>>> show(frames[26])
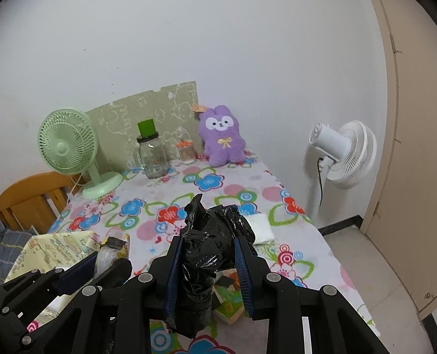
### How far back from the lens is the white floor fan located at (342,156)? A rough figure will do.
612 mm

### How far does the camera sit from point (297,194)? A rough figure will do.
907 mm

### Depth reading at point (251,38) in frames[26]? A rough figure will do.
561 mm

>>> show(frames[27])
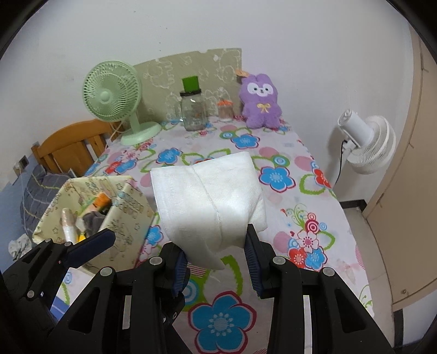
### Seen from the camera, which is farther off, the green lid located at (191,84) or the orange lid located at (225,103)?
the orange lid

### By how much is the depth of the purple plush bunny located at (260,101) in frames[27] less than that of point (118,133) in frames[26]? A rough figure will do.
155 mm

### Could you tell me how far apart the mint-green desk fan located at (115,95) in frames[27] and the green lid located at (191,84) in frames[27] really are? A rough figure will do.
240 mm

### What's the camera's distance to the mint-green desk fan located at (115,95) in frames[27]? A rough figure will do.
376 mm

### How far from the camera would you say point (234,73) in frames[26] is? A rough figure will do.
621 mm

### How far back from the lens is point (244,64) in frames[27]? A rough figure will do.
501 mm

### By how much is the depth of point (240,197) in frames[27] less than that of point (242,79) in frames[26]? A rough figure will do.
523 mm

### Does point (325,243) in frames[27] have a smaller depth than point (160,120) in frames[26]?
yes

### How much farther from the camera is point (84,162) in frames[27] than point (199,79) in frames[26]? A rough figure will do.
166 mm

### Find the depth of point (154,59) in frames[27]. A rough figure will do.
482 mm

